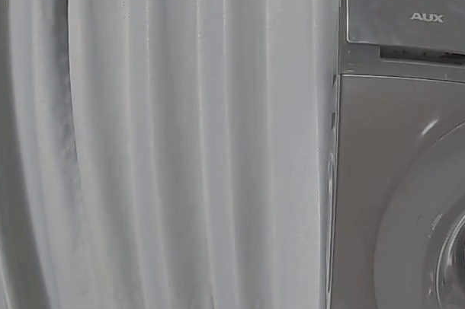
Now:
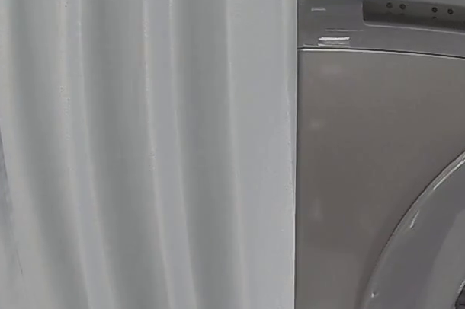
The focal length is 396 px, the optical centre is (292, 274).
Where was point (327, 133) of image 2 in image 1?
[357, 126]
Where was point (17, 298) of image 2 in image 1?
[78, 266]
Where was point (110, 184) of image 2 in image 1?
[168, 169]
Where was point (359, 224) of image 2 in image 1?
[376, 183]
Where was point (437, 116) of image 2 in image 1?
[425, 116]
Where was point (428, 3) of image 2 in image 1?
[419, 48]
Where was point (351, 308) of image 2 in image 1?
[370, 240]
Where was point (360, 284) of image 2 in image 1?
[377, 223]
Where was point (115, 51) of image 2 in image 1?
[175, 60]
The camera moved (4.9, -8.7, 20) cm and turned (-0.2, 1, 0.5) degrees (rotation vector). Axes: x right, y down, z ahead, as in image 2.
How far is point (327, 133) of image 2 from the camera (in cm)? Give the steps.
In image 1: (357, 126)
Lens distortion: too large to triangulate
Depth by eye ≈ 32.0 cm
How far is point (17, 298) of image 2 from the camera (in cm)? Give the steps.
In image 1: (78, 266)
Lens distortion: too large to triangulate
Depth by eye ≈ 93.5 cm
